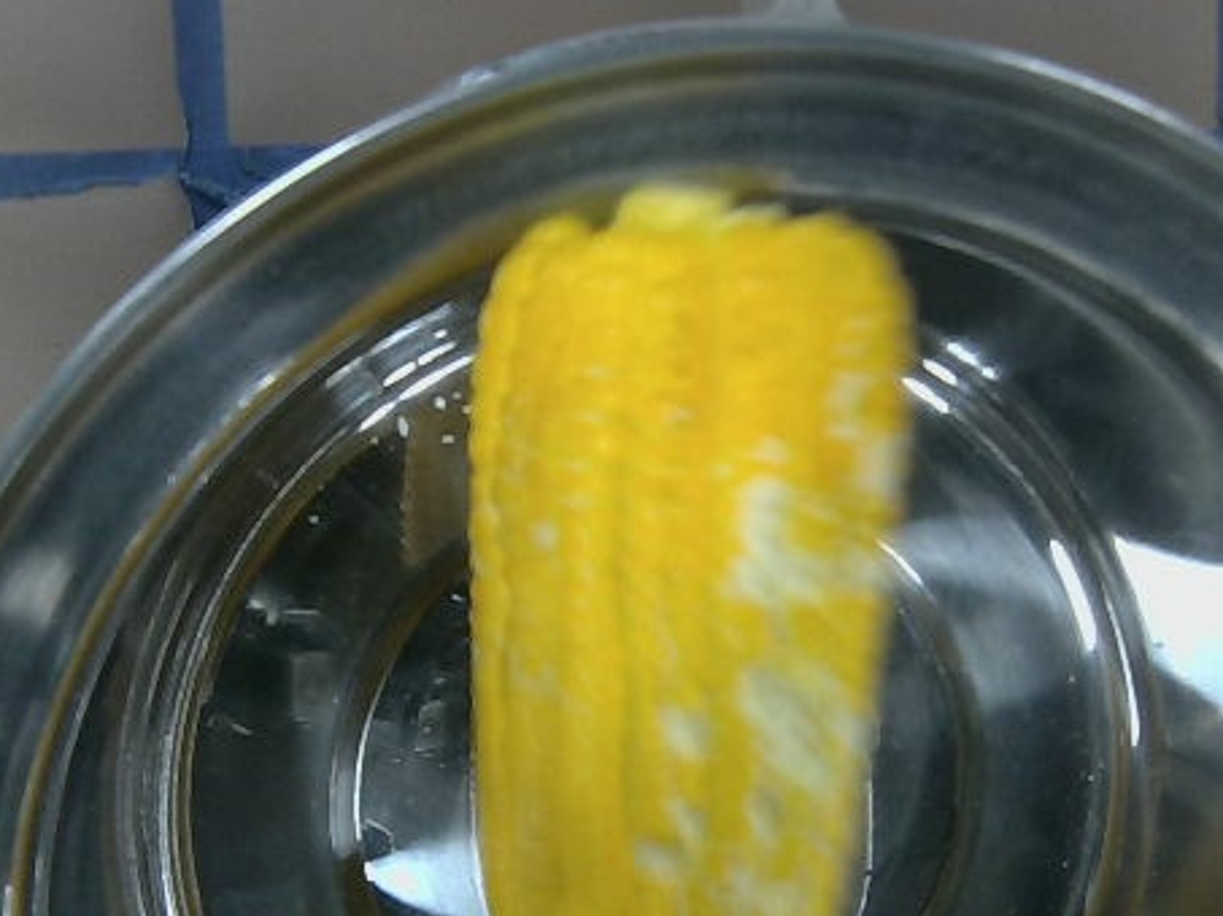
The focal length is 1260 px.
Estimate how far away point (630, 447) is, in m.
0.18
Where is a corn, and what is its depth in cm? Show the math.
Location: (676, 755)
Edge pixels: (473, 709), (875, 722)
Size in pixels = sqrt((875 - 473)^2 + (722 - 709)^2) = 402 px
Real size ≈ 6.0 cm
Depth = focal length * real size / size in pixels = 1260 * 6.0 / 402 = 18.8 cm
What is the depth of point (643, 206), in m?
0.18
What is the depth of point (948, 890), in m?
0.26
